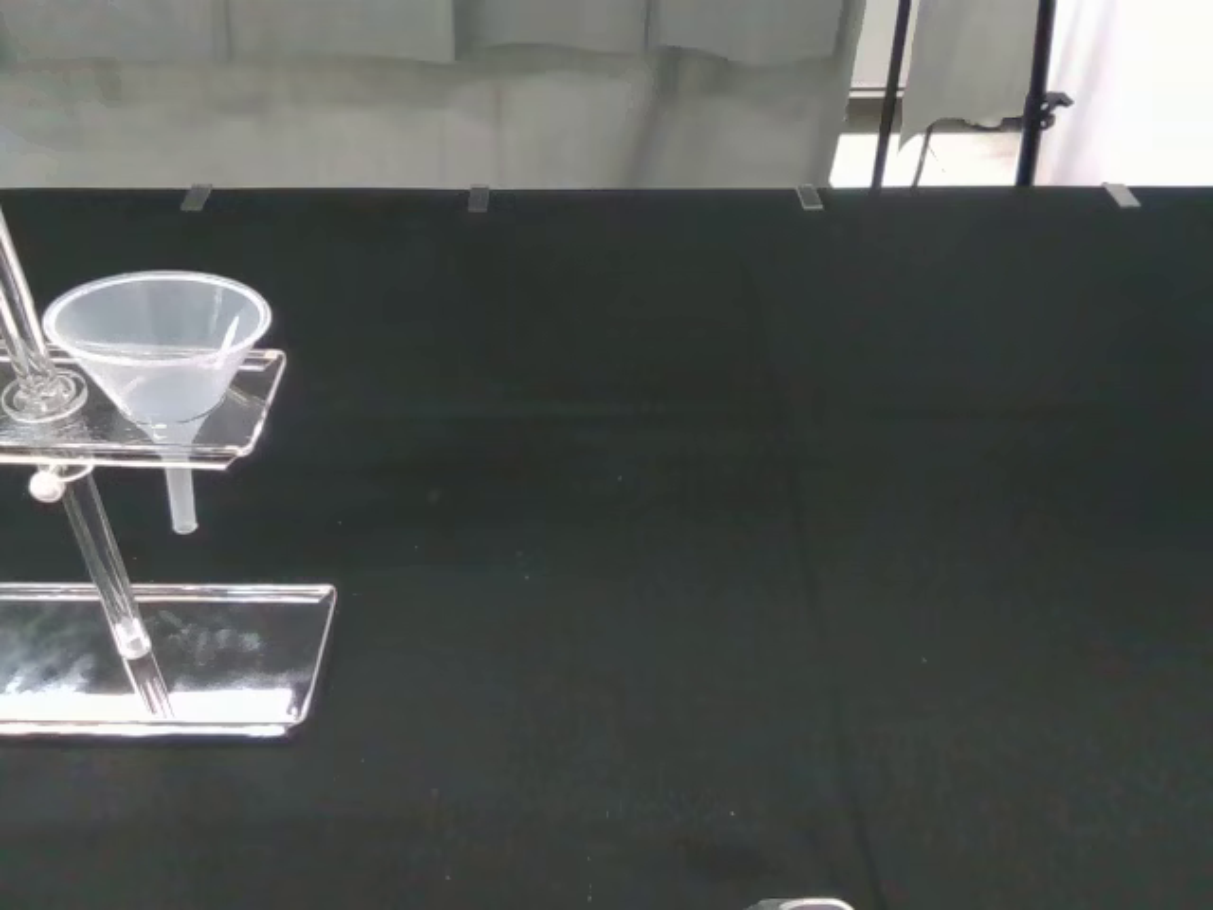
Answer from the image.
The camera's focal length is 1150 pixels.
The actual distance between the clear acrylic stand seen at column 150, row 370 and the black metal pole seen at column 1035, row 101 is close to 1092 mm.
